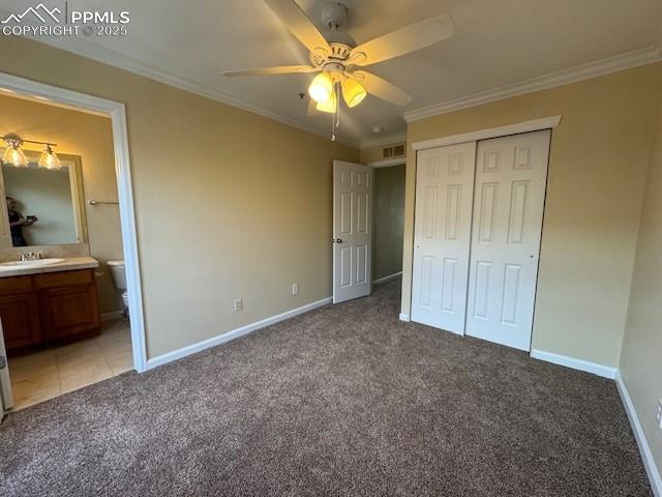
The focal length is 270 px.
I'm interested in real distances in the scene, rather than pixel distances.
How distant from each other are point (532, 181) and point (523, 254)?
65 cm

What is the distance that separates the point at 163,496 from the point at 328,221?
3.05 metres

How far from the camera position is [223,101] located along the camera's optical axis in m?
2.53

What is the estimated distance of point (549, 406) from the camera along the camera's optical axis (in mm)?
1813

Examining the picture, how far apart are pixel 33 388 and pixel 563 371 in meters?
4.13

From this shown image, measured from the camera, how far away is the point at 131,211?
205 centimetres

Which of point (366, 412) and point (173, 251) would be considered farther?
point (173, 251)

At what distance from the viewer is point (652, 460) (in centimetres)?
133

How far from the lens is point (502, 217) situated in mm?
2566

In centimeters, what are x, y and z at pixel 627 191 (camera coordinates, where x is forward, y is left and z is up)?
(199, -220, 43)

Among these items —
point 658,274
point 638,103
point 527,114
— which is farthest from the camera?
point 527,114

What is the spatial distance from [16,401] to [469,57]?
3.99 metres

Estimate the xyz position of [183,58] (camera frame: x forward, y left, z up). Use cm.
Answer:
(195, 107, 138)

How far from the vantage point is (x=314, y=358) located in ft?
7.91

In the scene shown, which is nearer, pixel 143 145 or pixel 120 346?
pixel 143 145

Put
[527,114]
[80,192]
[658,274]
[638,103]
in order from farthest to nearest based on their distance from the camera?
[80,192] → [527,114] → [638,103] → [658,274]

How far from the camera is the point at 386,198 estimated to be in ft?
16.5

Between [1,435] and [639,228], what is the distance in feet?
14.3

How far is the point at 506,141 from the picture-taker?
2.50 m

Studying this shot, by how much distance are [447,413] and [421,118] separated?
2.77 meters

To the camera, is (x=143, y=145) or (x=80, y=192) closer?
(x=143, y=145)

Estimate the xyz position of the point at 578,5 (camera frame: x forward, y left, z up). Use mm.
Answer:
(1427, -1320, 1292)

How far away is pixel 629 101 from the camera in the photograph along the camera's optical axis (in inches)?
77.0
